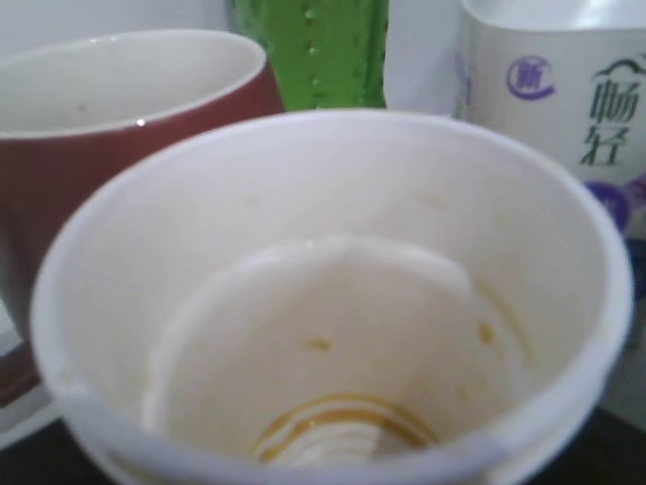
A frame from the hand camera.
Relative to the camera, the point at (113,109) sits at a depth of 15.3 cm.
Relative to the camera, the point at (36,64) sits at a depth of 14.4 cm.
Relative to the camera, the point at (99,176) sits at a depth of 9.6 cm.
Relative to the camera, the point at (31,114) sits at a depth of 13.9 cm.
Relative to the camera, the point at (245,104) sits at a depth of 11.0 cm.
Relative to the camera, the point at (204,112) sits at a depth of 10.1 cm.
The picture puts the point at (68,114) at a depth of 14.7 cm.
